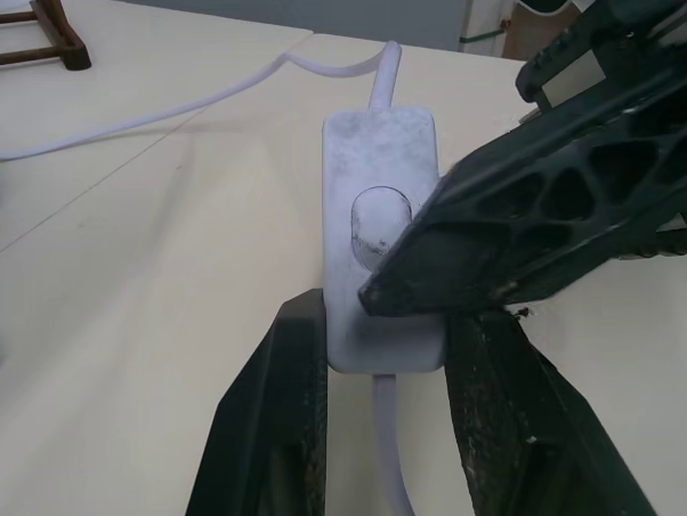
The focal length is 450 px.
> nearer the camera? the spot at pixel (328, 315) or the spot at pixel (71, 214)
The spot at pixel (328, 315)
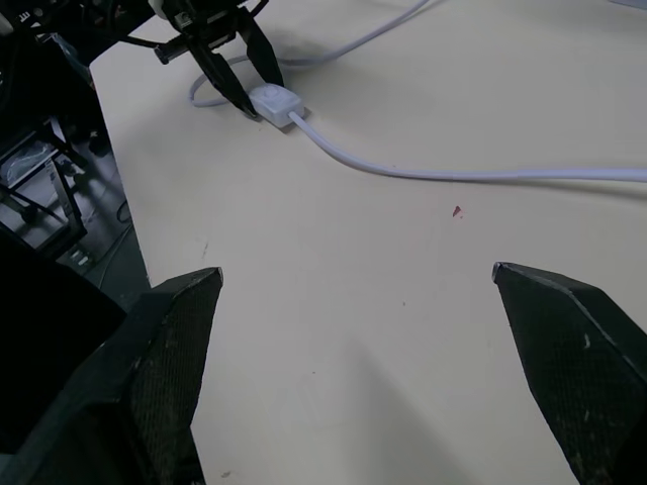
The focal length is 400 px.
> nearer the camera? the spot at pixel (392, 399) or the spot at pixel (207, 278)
The spot at pixel (207, 278)
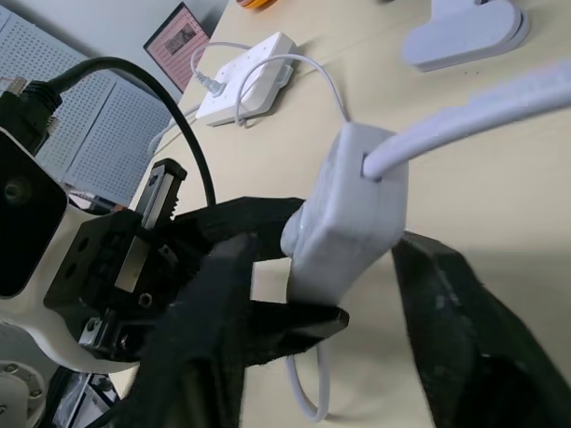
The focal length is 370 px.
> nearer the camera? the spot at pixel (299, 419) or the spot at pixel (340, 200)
The spot at pixel (340, 200)
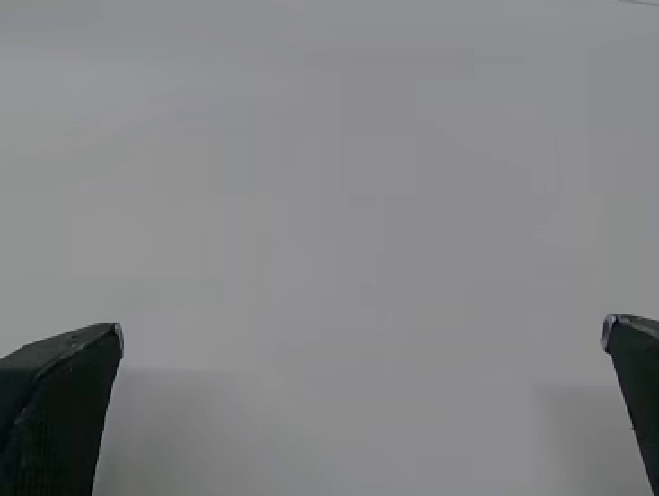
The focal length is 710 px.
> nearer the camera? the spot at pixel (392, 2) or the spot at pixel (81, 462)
The spot at pixel (81, 462)
